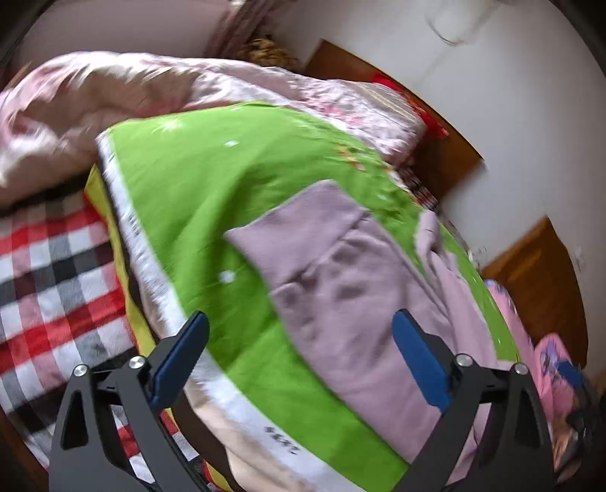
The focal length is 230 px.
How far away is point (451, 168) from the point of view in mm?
1209

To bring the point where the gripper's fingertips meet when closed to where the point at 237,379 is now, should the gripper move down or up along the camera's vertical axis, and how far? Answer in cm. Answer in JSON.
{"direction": "down", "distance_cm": 4.3}

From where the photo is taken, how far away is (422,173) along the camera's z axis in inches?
52.43

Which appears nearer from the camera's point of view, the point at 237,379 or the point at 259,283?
the point at 237,379

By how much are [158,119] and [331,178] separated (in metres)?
0.249

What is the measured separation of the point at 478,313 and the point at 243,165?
33.3cm

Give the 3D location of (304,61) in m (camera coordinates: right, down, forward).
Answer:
(0.023, -1.475, 1.403)

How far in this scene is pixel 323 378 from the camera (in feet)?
0.434

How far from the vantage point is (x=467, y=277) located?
1.247 feet

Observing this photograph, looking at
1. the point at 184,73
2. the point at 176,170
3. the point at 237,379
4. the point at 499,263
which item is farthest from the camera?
the point at 499,263

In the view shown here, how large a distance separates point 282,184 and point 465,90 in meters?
1.608

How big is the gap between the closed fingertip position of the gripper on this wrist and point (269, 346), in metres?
0.036

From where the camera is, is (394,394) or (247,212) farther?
(247,212)

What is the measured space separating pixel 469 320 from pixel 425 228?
0.472ft

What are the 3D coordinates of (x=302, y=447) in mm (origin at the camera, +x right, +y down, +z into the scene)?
(1, 113, 97)

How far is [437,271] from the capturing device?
0.259 metres

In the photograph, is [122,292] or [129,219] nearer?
[129,219]

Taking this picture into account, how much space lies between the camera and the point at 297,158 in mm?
244

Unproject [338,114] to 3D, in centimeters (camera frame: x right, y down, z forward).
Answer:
(17.9, -64.7, 98.3)

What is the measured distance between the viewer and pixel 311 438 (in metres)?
0.103

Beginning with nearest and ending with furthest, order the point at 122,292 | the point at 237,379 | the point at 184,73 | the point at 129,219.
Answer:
the point at 237,379, the point at 129,219, the point at 122,292, the point at 184,73

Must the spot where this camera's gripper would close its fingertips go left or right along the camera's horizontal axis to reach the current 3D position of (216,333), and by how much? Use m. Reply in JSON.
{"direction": "left", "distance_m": 0.053}

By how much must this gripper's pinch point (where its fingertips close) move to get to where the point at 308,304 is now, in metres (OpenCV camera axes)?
(0.005, 0.002, 0.021)

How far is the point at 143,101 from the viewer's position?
29.4 cm

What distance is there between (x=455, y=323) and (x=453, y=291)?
0.141 feet

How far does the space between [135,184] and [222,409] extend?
0.193m

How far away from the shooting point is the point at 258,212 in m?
0.189
